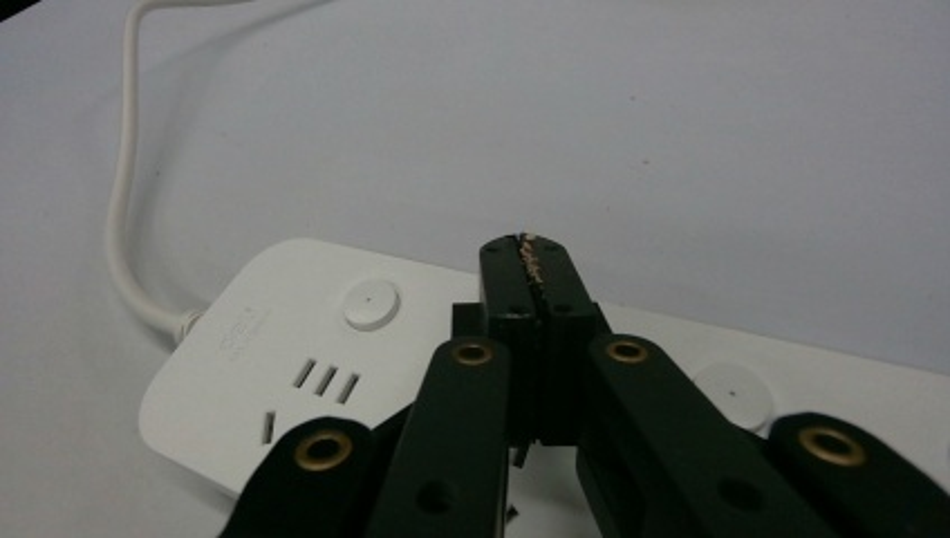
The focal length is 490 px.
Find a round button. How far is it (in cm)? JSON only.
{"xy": [370, 303], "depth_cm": 12.8}
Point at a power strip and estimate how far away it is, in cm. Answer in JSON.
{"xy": [303, 337], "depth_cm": 12.6}
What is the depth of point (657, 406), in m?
0.061
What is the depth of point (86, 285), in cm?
20.0
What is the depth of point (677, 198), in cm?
17.7
